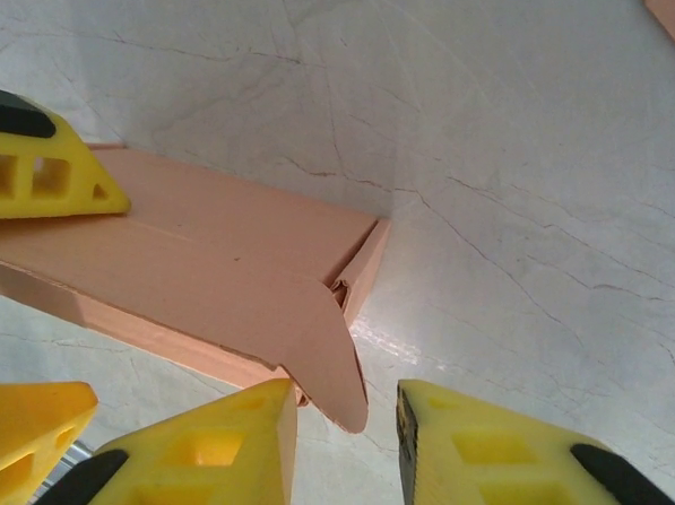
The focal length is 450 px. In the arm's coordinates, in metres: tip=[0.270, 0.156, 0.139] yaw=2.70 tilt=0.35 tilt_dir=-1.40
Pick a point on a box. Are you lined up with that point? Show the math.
Box: pixel (239, 279)
Where the gripper would land: (397, 261)
Offset right in the picture ≈ -0.029 m
Offset up in the picture ≈ 0.022 m, ignoring height (the point only appears below the landing spot because of the viewpoint)
Picture right, in the arm's axes = (cos(yaw), sin(yaw)) = (cos(2.70), sin(2.70)) = (-0.904, 0.427)
Picture up, in the arm's axes = (-sin(yaw), cos(yaw)) = (-0.427, -0.904)
Move = offset right * picture right + offset up * picture up = -0.029 * (-0.904, 0.427) + 0.022 * (-0.427, -0.904) = (0.017, -0.032) m
Goal = tip + move = (0.270, 0.156) + (0.017, -0.032) = (0.287, 0.124) m
Length of the move = sqrt(0.017^2 + (-0.032)^2) = 0.036 m
Lined up (within 0.02 m)? 0.036 >= 0.02, so no
